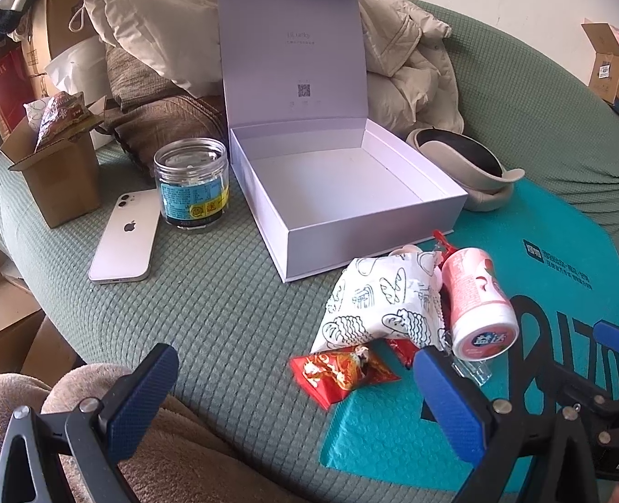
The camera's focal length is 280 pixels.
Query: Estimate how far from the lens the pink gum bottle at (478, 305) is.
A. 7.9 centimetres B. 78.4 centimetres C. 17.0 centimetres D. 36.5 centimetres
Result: C
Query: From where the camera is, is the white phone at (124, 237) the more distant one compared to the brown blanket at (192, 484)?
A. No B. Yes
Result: B
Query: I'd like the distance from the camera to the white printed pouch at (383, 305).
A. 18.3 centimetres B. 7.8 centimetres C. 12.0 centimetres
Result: A
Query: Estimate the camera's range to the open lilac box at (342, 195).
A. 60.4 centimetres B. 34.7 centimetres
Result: B
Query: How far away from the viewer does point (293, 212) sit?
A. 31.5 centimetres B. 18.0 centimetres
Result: A
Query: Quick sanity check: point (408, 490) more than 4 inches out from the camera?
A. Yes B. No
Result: A
